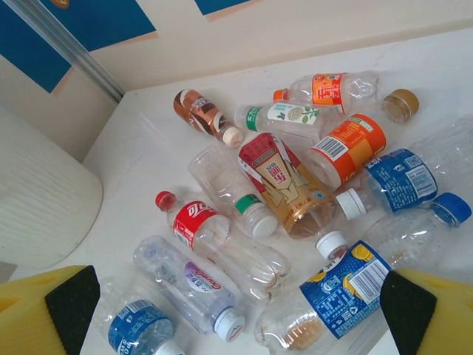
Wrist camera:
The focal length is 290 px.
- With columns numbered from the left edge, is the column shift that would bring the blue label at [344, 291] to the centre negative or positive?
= negative
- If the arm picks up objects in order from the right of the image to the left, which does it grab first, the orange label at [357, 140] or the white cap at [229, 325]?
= the orange label
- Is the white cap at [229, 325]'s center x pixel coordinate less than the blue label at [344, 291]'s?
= yes
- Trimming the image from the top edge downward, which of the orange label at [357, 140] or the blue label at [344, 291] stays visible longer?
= the blue label
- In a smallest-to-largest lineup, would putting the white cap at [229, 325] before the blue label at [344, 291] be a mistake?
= no
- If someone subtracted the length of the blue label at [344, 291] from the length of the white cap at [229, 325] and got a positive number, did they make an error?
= yes
